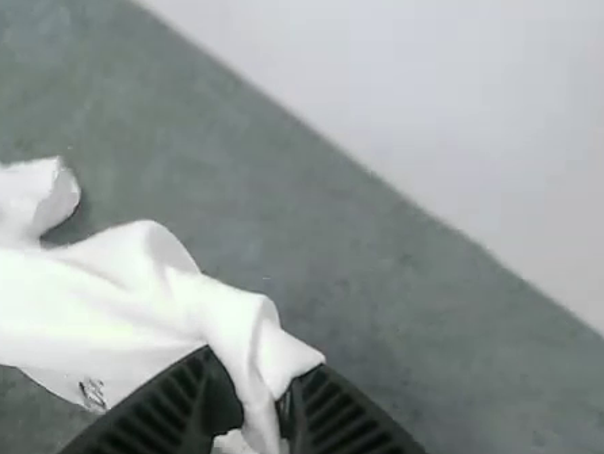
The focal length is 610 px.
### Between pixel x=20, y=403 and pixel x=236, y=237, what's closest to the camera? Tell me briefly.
It looks like pixel x=20, y=403 is nearer.

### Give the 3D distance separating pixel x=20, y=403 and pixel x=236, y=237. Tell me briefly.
Looks like 15.9 cm.

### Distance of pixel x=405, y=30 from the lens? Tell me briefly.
39.7 cm, roughly.

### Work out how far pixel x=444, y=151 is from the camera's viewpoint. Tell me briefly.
Around 44.5 cm.

